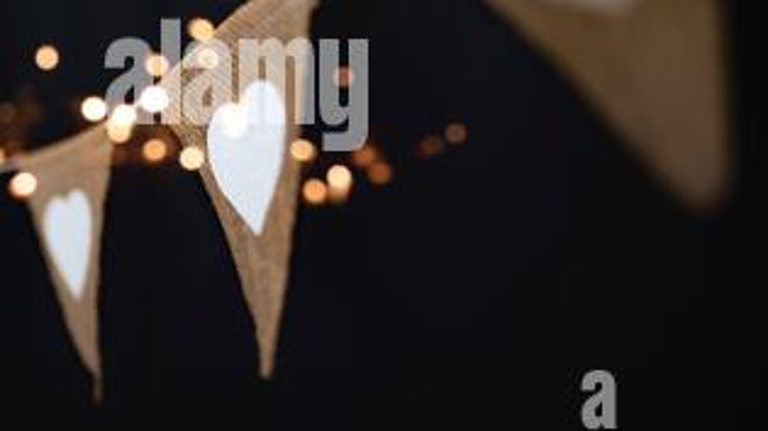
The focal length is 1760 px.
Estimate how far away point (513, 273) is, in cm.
72.7
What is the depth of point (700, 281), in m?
0.68
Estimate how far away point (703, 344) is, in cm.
68.3
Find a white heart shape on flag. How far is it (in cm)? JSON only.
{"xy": [249, 152], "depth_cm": 72.5}
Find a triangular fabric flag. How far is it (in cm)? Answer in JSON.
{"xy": [252, 142], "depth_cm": 72.3}
